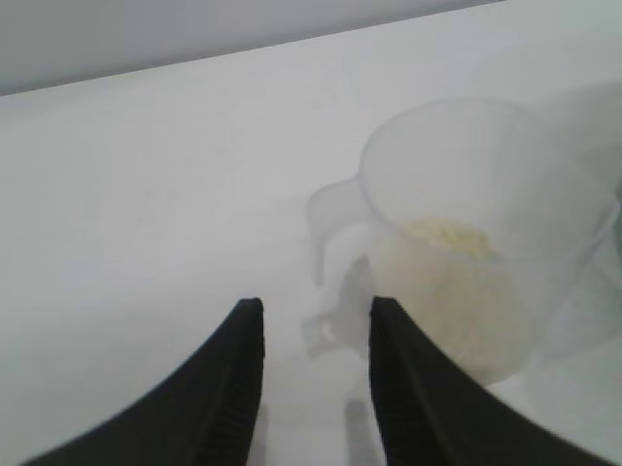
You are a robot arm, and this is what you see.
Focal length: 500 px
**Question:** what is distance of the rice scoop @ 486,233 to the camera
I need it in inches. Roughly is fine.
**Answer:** approx. 9 in

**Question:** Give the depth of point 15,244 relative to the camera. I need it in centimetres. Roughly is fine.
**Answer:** approx. 24 cm

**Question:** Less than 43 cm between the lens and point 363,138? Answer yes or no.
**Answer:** yes

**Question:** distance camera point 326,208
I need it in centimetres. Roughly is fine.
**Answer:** approx. 24 cm

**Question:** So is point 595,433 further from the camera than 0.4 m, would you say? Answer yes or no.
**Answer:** no

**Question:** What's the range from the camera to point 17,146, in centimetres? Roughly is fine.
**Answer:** approx. 29 cm

